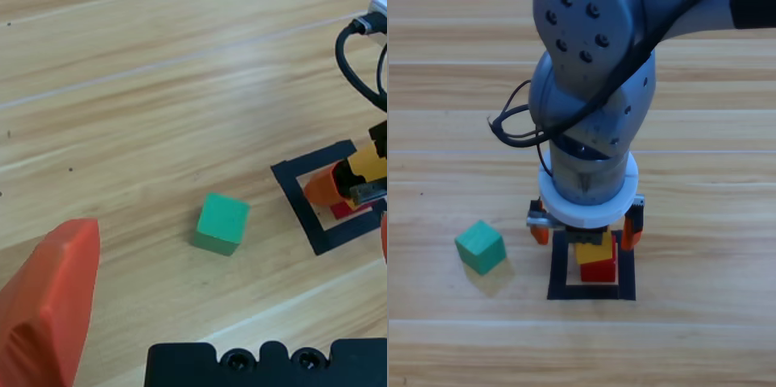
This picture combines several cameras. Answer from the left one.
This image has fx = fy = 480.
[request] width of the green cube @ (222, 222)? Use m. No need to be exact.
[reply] 0.04 m.
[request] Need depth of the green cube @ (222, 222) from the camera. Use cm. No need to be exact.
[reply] 42 cm.
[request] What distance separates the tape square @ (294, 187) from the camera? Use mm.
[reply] 490 mm.
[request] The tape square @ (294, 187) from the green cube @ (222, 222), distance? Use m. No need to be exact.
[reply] 0.11 m.
